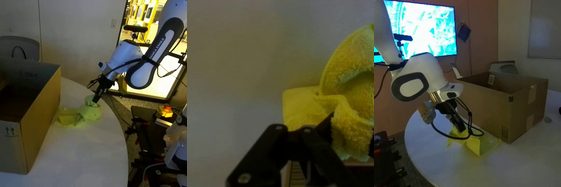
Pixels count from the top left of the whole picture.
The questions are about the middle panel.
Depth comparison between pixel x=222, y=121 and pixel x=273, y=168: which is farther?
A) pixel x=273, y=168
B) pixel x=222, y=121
B)
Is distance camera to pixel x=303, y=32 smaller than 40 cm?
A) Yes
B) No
A)
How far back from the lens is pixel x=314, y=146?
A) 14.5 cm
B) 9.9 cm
B)
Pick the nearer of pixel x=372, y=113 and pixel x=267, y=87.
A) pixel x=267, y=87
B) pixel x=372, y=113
B)
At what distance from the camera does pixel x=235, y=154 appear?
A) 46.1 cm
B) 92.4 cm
A)
